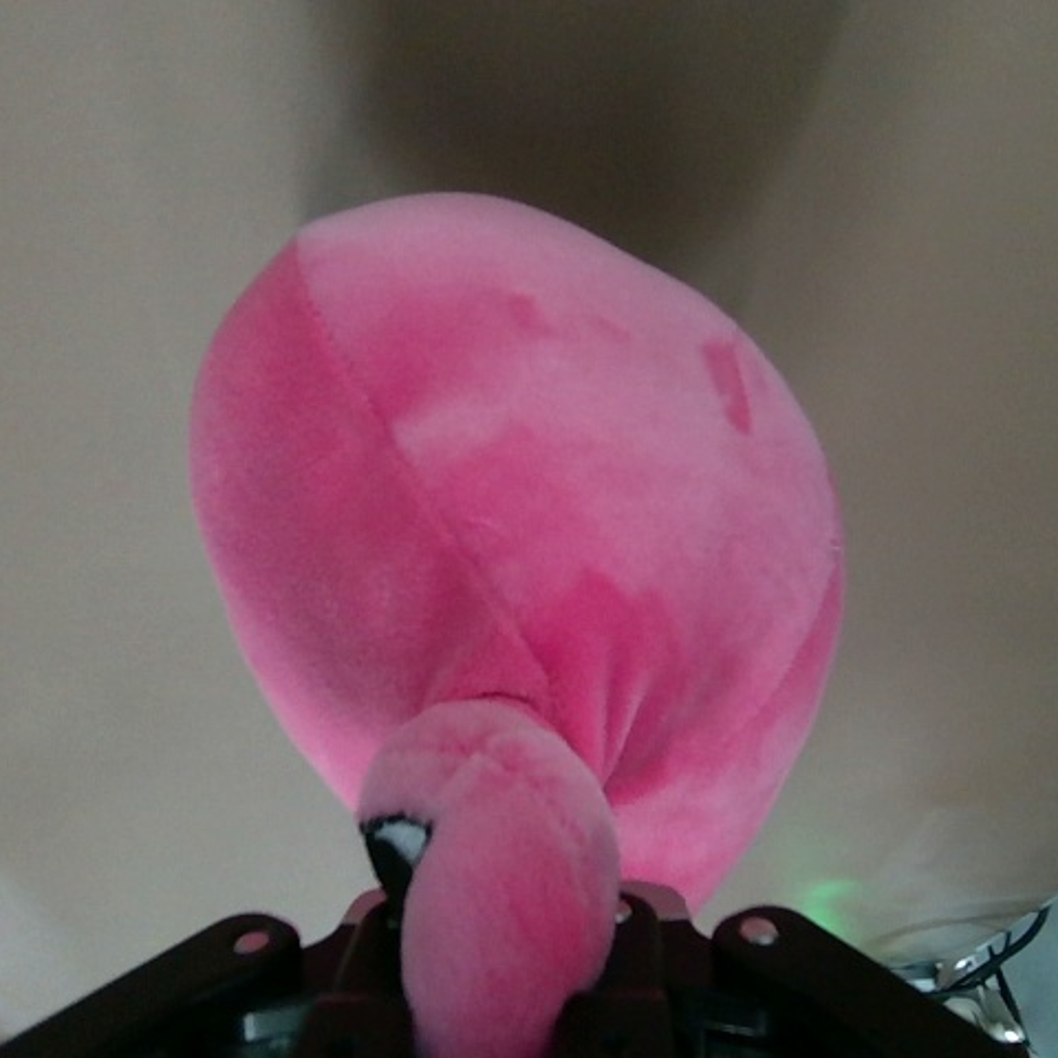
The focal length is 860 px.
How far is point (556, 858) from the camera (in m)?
0.129
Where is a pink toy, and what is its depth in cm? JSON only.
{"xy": [519, 512], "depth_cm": 17.0}
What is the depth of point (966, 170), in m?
0.315
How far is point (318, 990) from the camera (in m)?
0.107
